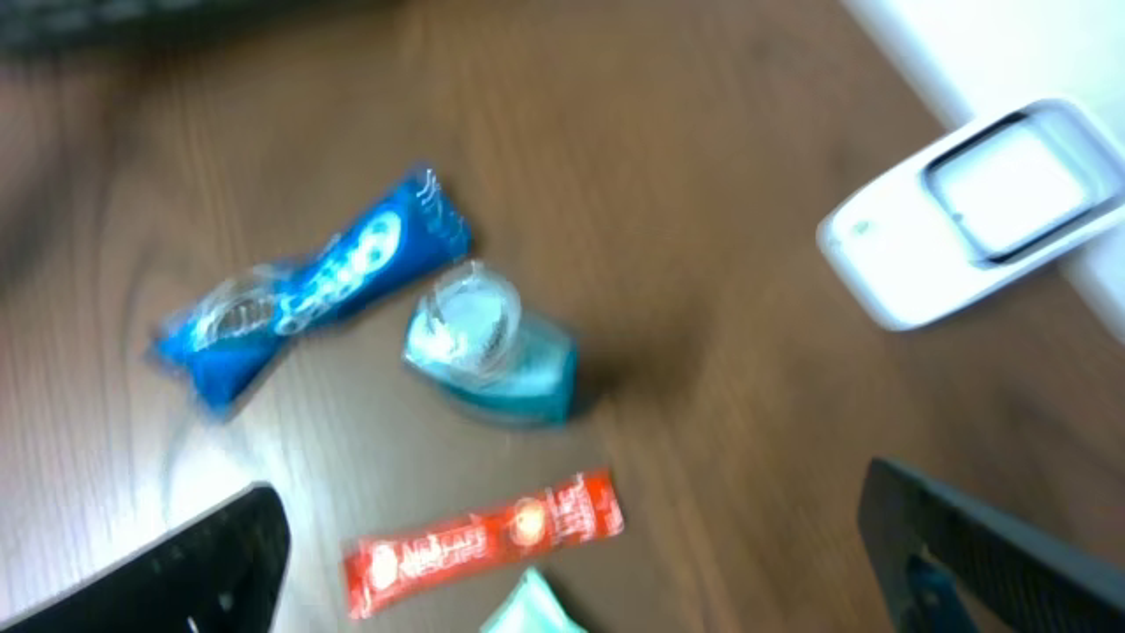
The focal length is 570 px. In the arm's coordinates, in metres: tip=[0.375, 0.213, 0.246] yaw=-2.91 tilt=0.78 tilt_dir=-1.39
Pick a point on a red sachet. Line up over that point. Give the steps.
Red sachet: pixel (568, 516)
Going straight down, the gripper lands at: (536, 524)
Gap right in the image ≈ 0.019 m
Gap up in the image ≈ 0.005 m
Image right, in the arm's axes = (cos(yaw), sin(yaw)) = (cos(-2.91), sin(-2.91)) = (-0.973, -0.230)
Image up, in the arm's axes = (-sin(yaw), cos(yaw)) = (0.230, -0.973)
Move = gap right × image right + gap up × image up = 0.019 × (-0.973, -0.230) + 0.005 × (0.230, -0.973) = (-0.017, -0.009) m
Goal = tip + move = (0.375, 0.213) + (-0.017, -0.009) = (0.358, 0.204) m
Distance to move = √((-0.017)² + (-0.009)²) = 0.019 m
Lined up to begin with (within 0.02 m)? 0.019 < 0.02, so yes
